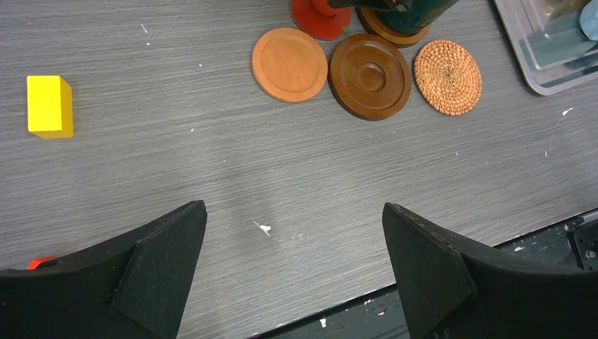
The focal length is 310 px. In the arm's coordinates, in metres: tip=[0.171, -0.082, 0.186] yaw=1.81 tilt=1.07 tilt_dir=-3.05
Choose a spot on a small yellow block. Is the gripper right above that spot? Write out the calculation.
Small yellow block: at (49, 88)
Where the gripper would land: (251, 216)
Error right in the image ≈ -0.184 m
Error up in the image ≈ 0.108 m
Image right, in the arm's axes = (cos(yaw), sin(yaw)) = (cos(1.81), sin(1.81)) = (-0.237, 0.972)
Image up, in the arm's axes = (-sin(yaw), cos(yaw)) = (-0.972, -0.237)
Move = error right × image right + error up × image up = -0.184 × (-0.237, 0.972) + 0.108 × (-0.972, -0.237) = (-0.061, -0.204) m
Target = tip + move = (0.171, -0.082) + (-0.061, -0.204) = (0.110, -0.286) m
Distance to move = √((-0.061)² + (-0.204)²) = 0.213 m
Lined up (within 0.02 m)? 0.213 ≥ 0.02, so no
